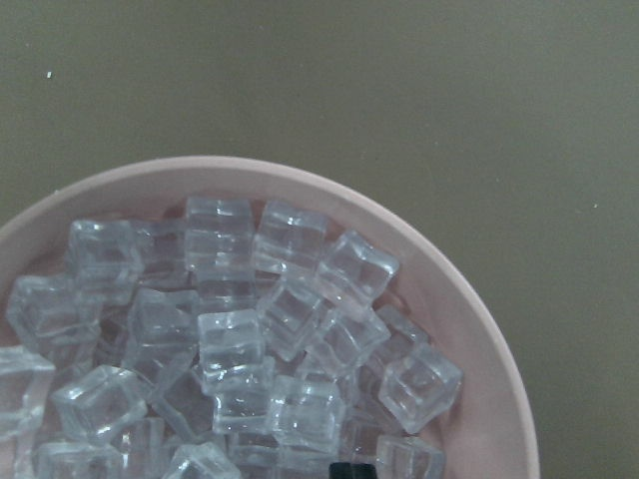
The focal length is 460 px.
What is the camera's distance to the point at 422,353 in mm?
182

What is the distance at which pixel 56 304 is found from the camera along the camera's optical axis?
15.8cm

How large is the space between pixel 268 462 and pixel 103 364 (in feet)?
0.246

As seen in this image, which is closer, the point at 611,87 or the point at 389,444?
the point at 389,444

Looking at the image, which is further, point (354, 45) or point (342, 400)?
point (354, 45)

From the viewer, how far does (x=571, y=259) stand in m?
0.239

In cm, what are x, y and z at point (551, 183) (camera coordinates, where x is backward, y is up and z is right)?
(-24.0, 3.1, 12.0)

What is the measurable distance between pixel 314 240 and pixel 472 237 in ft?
0.351

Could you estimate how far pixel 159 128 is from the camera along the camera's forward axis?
23.8 cm

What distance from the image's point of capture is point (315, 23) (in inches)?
9.45

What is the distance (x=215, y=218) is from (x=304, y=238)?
0.033 m

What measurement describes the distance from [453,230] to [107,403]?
6.91 inches

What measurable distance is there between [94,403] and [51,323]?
0.034m

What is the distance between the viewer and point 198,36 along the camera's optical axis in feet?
0.785

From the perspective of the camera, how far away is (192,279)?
18.3cm

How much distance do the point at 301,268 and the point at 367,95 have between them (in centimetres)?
11.3

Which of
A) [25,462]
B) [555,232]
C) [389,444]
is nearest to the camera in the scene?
[25,462]

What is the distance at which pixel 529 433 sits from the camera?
5.58 inches

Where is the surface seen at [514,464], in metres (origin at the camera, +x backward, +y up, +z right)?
(-0.150, -0.072, 0.063)

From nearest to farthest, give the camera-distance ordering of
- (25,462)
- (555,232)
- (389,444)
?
(25,462)
(389,444)
(555,232)

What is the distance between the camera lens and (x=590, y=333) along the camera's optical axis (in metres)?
0.238

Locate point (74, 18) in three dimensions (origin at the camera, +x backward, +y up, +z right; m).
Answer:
(-0.239, 0.116, -0.127)
